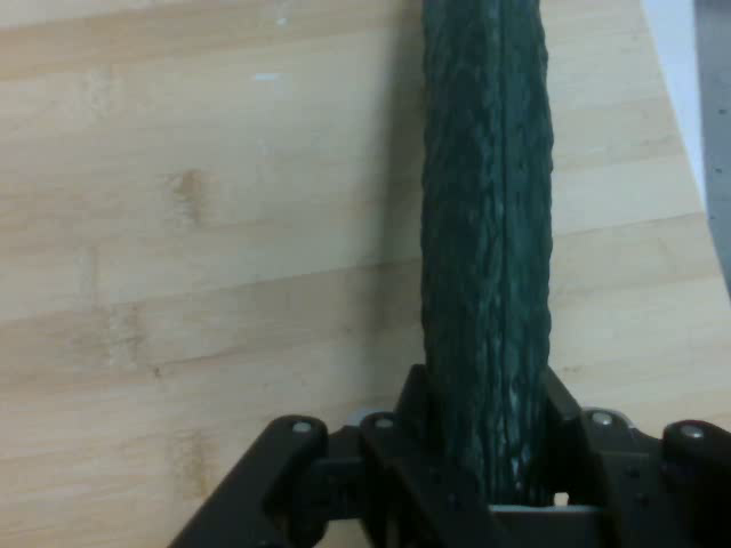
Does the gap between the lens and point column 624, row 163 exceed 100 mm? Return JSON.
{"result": true}
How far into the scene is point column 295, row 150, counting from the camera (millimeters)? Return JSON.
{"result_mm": 263}
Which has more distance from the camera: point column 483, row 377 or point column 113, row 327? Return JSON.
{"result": "point column 113, row 327"}
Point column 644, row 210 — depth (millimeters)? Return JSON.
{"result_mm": 261}
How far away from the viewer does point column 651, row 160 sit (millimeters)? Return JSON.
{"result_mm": 265}
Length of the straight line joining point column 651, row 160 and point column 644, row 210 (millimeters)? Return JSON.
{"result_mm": 21}
